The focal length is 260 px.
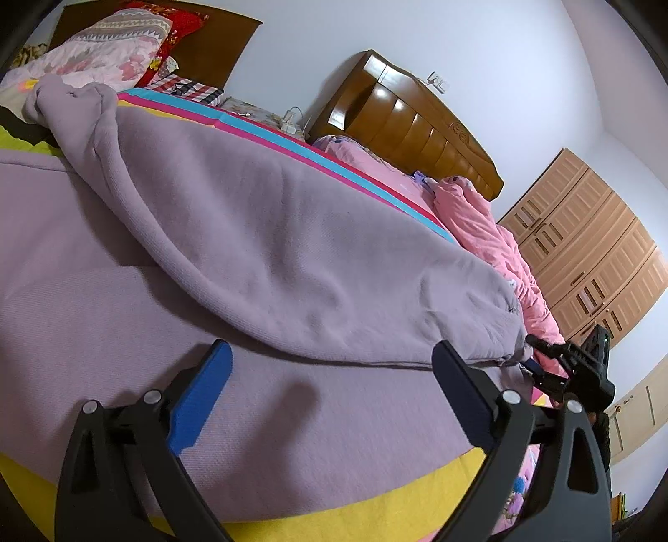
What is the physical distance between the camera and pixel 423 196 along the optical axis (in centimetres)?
133.2

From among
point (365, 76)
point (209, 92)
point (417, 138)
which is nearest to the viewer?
point (209, 92)

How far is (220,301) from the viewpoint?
4.53 inches

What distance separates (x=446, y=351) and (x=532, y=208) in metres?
3.17

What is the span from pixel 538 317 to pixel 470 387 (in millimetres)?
1160

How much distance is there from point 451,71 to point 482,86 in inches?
12.83

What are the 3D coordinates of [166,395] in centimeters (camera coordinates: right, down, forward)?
(-5.4, 3.9, 6.4)

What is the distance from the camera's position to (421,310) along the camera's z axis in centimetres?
22.2

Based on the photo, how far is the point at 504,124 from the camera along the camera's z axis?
155.6 centimetres

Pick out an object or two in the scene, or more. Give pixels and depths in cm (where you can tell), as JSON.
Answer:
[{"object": "bunched pink quilt", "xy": [479, 217], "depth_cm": 109.0}, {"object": "shiny brown wooden headboard", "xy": [400, 112], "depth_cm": 128.7}, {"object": "tall light wooden wardrobe", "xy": [592, 249]}, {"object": "purple pants", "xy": [259, 249]}, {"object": "striped blanket", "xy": [375, 508]}]

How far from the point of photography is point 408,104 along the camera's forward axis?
4.188ft

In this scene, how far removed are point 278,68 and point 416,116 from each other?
2.888ft

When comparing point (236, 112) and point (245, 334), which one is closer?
point (245, 334)

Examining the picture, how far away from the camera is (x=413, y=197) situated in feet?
3.83

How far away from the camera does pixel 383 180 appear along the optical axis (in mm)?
1029

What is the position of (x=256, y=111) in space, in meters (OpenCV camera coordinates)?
(-0.405, -0.863, 1.114)

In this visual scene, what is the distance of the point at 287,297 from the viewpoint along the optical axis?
14.9cm

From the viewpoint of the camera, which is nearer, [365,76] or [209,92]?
[209,92]
